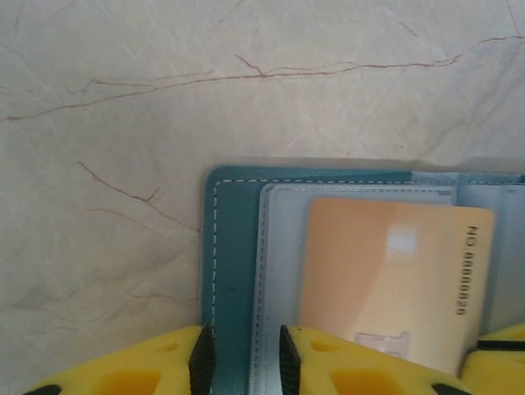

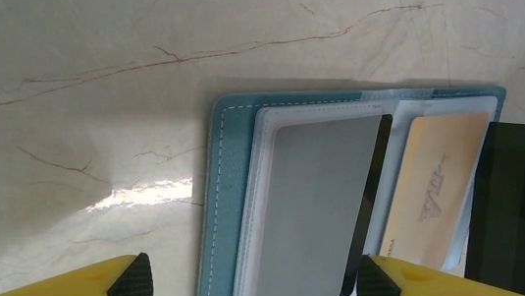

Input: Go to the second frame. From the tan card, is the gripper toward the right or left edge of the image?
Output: left
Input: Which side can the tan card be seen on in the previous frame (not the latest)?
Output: right
